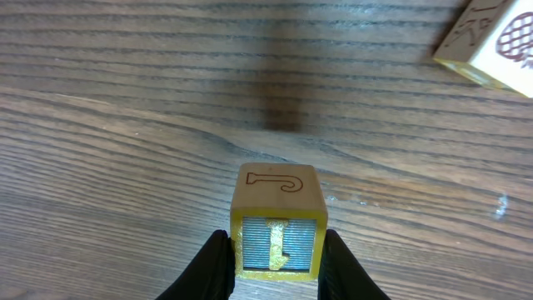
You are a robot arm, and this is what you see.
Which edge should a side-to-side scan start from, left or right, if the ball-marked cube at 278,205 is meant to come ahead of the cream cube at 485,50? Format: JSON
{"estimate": "left"}
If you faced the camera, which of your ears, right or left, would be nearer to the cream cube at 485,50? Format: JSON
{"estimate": "left"}
